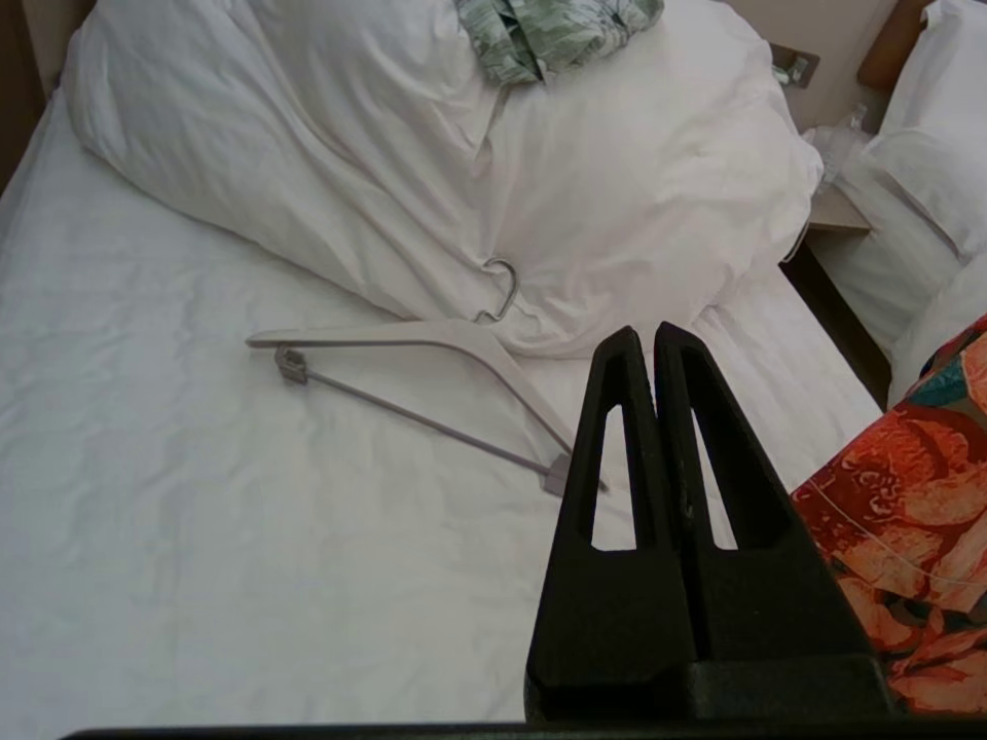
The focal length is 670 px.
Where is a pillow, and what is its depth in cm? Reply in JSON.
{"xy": [394, 164], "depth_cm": 78.5}
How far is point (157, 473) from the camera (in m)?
0.628
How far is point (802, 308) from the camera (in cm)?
120.7
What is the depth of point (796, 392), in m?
1.011
